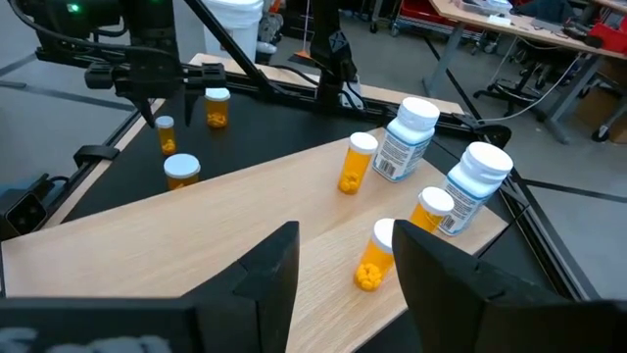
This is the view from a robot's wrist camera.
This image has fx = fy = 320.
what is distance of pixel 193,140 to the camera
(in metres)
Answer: Roughly 0.571 metres.
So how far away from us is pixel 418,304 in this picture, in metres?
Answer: Roughly 0.085 metres.
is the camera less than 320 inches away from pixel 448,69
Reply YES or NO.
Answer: YES.
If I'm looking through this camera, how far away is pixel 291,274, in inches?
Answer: Roughly 3.5 inches.
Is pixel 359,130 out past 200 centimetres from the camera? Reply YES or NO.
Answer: NO.
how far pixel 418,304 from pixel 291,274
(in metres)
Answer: Roughly 0.036 metres.
